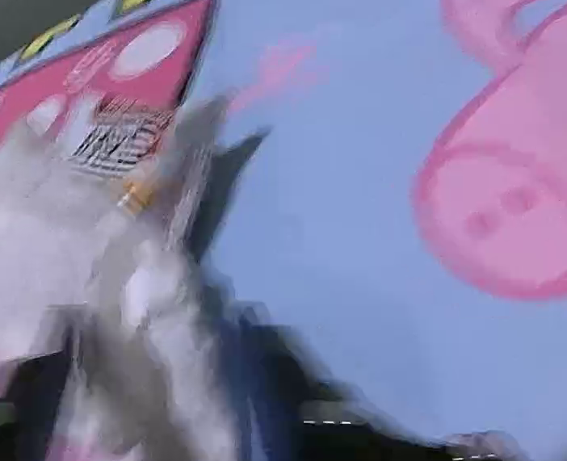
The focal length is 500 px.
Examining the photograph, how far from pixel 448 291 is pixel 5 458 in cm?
10.6

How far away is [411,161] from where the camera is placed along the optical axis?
0.147 m

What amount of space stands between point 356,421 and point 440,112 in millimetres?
105

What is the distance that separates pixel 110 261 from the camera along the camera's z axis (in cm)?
12.8

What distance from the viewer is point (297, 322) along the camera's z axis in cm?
13.3

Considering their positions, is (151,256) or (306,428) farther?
(151,256)

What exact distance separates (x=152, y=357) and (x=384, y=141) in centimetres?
9.4

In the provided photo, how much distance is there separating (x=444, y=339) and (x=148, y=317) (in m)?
0.075

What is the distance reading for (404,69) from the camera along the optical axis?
0.166 m

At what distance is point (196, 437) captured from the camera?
11.3 cm

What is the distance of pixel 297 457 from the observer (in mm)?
79

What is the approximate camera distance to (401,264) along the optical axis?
0.434 ft

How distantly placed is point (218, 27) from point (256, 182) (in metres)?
0.100

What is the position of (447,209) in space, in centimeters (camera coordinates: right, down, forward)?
(4.7, -0.5, 13.5)

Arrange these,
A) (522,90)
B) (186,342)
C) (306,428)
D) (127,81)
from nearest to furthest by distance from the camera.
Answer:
1. (306,428)
2. (186,342)
3. (522,90)
4. (127,81)

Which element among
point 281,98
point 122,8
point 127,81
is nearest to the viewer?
point 281,98

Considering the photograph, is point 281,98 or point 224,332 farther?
point 281,98

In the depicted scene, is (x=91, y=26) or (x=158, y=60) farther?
(x=91, y=26)

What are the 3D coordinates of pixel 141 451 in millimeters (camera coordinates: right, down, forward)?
(-33, 58, 115)

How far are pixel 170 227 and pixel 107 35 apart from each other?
0.598 ft

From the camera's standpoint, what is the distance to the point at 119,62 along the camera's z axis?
23.7 centimetres

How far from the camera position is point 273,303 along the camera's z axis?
5.44 inches

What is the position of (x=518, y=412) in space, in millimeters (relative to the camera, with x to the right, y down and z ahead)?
(58, 42, 103)
